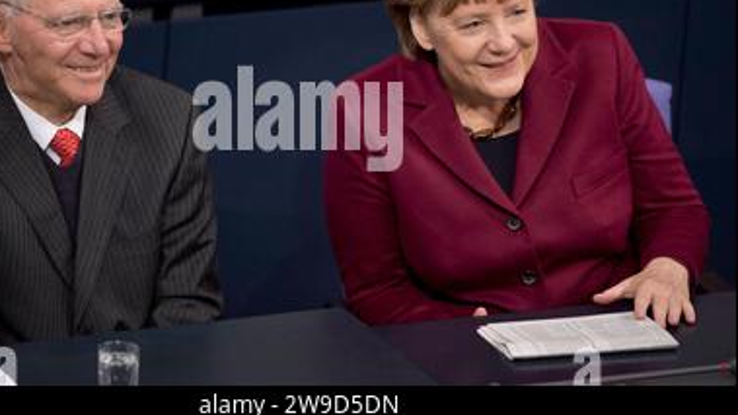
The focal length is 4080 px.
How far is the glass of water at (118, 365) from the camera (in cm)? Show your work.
Endpoints: (118, 339), (118, 385)
Actual span ≈ 7.0 cm
Apparent span = 385 − 339 = 46 px
Distance from the camera = focal length × actual span ÷ apparent span = 4080 × 7.0 ÷ 46 = 620.9 cm
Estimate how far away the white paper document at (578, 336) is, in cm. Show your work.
Endpoints: (487, 342), (664, 329)
Actual span ≈ 28.8 cm
Apparent span = √((664 − 487)² + (342 − 329)²) = 177 px
Distance from the camera = focal length × actual span ÷ apparent span = 4080 × 28.8 ÷ 177 = 663.9 cm
